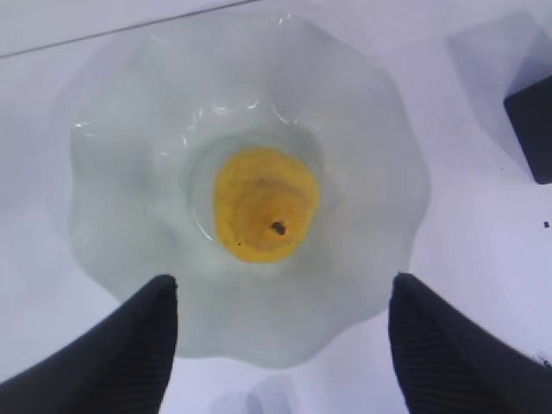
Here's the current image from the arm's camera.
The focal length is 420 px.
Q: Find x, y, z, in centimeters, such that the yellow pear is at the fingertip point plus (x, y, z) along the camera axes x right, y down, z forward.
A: -0.9, -1.5, 17.3
